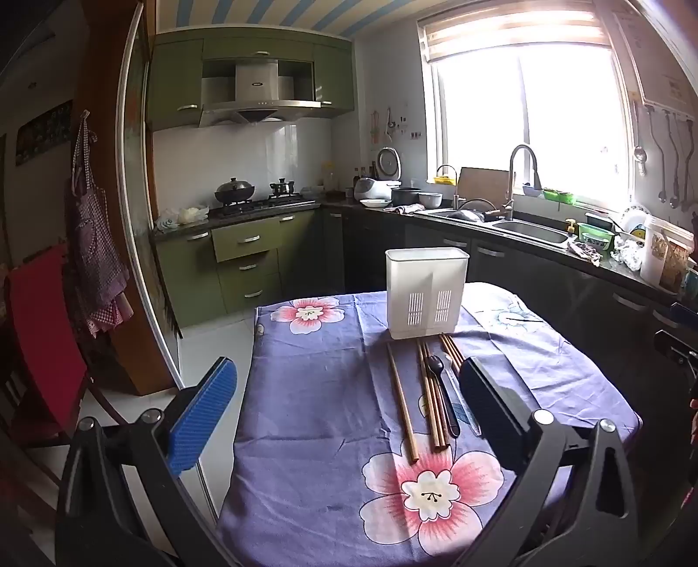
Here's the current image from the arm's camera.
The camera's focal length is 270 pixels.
Q1. Looking at this photo, what's the depth of point (352,74), in metres? Number only.
A1. 1.93

Q2. Which is nearer to us in this shot, point (178,97) or point (204,484)?
A2. point (204,484)

Q3. For point (367,158) and point (493,118), whose distance to the camera is larger?
A3. point (367,158)

Q4. Please report the distance between the lens and point (165,115). In metres, please. Number only.
A4. 1.29

Q5. Tell me the distance from the camera to point (218,313). In metres, please. Number only.
A5. 1.86

